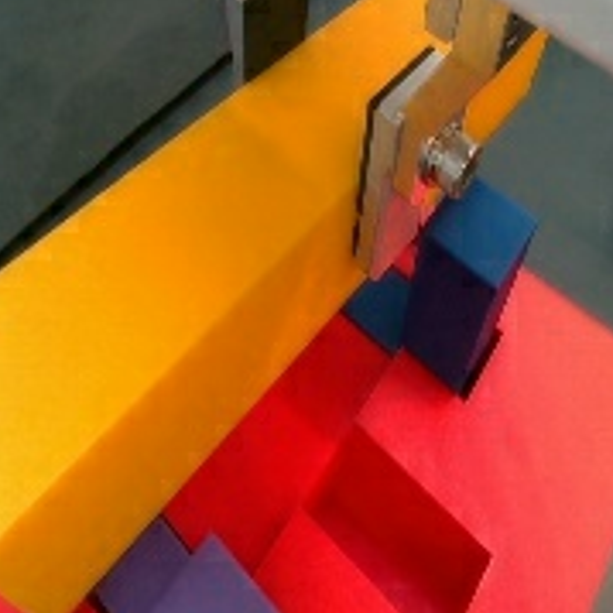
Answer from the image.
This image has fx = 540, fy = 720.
Compared with point [131, 371], is point [200, 11] closer to the camera? (Y/N)
Answer:
N.
how far apart point [522, 313] and point [299, 128]
[inches] Tell me briefly.
Answer:
approx 6.0 in
please estimate depth for point [522, 313]
[inches] Answer in a sentence.
Answer:
The camera is 9.5 in from point [522, 313].
Please tell me the depth of point [604, 224] as seen from the camera. [inches] Answer in a sentence.
Answer:
It's roughly 13.3 in from the lens.
What depth does the camera see point [299, 128] at, in inches? Tell me briefly.
Answer:
5.1 in from the camera.
Going by depth from the camera, is point [580, 114] the nearer one relative to point [255, 508]? (Y/N)
Answer:
N.
